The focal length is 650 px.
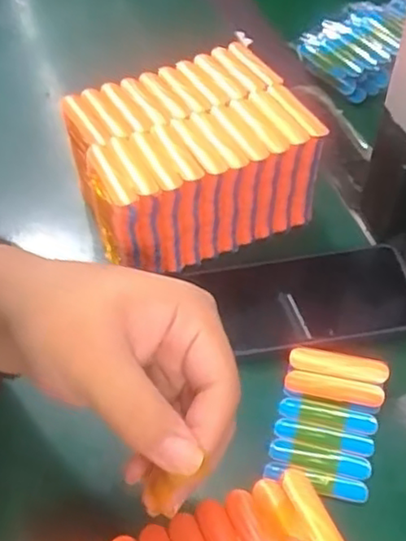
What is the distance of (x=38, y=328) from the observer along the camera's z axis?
0.871 feet

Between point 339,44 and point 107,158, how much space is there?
0.329 meters

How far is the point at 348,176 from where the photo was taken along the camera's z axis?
562 millimetres

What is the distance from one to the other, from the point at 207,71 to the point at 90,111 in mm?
97

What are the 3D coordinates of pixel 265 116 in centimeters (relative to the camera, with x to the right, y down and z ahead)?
(4.4, -10.6, 47.6)

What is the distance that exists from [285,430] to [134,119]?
23.9 cm

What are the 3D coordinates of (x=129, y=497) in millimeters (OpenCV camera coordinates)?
(-49, 151, 421)

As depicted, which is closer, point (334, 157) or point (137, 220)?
point (137, 220)

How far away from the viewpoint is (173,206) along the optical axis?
1.436ft

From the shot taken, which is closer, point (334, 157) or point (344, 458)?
point (344, 458)

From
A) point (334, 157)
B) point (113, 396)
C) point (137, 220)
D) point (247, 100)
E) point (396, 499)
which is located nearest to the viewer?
point (113, 396)

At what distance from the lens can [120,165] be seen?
438mm

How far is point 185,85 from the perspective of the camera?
1.669 feet

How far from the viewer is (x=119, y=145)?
455 mm

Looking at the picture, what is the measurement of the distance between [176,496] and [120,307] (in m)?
0.079

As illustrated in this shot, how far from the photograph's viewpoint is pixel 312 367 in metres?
0.424

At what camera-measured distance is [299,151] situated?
1.514 ft

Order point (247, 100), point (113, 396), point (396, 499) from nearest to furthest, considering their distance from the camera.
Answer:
point (113, 396)
point (396, 499)
point (247, 100)

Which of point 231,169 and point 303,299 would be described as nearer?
point 231,169

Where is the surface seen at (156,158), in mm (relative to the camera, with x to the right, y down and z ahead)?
(-30, -72, 443)

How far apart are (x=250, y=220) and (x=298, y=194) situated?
4.1 cm

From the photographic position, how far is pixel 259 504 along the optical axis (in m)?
0.325

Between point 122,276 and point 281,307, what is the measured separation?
280 mm
